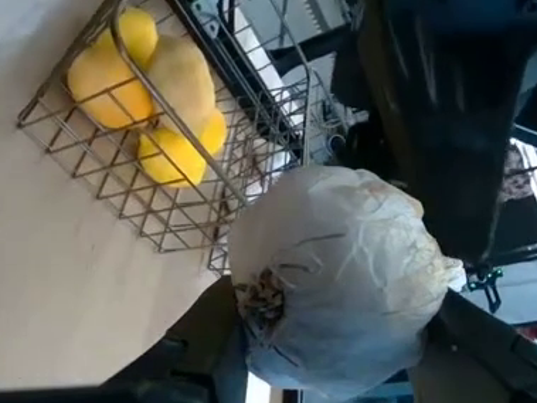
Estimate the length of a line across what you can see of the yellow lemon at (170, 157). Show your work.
Actual span ≈ 6.2 cm
Edges: (138, 147), (204, 169)
Span in pixels = √((204 − 138)² + (169 − 147)²) = 70 px
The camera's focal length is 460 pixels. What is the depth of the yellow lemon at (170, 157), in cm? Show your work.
Depth = focal length × actual span ÷ span in pixels = 460 × 6.2 ÷ 70 = 40.7 cm
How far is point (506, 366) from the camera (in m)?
0.06
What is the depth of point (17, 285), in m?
0.29
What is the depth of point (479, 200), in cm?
11.8
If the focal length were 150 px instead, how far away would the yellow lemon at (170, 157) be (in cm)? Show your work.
Depth = focal length × actual span ÷ span in pixels = 150 × 6.2 ÷ 70 = 13.3 cm
